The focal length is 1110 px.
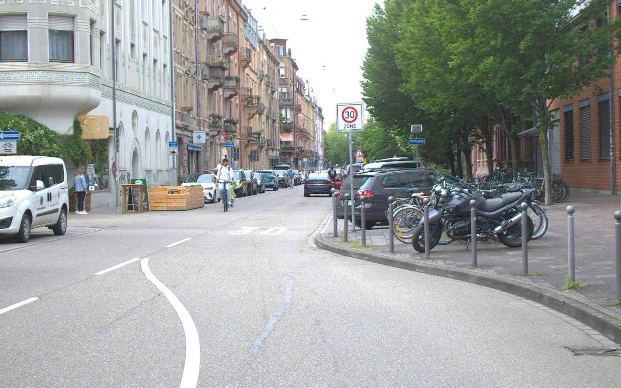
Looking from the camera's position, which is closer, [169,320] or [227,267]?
[169,320]

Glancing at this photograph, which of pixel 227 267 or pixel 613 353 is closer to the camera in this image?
pixel 613 353

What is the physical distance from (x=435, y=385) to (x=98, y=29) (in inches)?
1385

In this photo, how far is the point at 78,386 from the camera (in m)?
8.12

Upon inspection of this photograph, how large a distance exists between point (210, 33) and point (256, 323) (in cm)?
6531

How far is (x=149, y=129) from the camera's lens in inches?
2141

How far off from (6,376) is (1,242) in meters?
16.0

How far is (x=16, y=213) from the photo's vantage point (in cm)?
2276

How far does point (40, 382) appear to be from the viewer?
26.9ft

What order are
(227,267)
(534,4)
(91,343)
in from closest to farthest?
(91,343) → (227,267) → (534,4)

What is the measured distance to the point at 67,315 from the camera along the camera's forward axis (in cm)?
1183

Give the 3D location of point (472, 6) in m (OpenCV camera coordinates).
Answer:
(4.97, -5.53, 33.65)

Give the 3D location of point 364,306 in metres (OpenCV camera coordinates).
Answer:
(0.65, 1.32, 12.64)

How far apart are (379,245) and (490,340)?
1022 centimetres

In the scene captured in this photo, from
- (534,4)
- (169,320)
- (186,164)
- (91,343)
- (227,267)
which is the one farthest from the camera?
(186,164)

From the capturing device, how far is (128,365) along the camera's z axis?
8835 millimetres

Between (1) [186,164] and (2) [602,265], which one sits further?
(1) [186,164]

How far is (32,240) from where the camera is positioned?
76.3 ft

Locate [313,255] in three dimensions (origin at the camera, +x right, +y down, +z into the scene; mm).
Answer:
(97, 1169, 19967)

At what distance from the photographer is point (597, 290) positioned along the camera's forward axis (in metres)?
12.8

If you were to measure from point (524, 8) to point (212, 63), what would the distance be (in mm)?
45494

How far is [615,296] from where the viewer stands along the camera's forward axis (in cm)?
1225

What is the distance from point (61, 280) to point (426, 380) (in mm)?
8526
